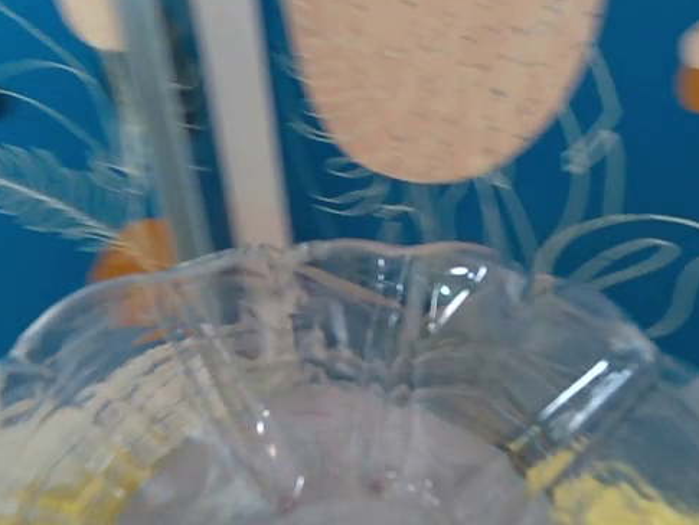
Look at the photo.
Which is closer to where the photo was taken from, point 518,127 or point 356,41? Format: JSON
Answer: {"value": "point 518,127"}
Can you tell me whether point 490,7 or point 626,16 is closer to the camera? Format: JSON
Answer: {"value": "point 626,16"}
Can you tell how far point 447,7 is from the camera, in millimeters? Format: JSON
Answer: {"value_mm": 294}
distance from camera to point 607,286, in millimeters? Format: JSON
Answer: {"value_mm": 271}
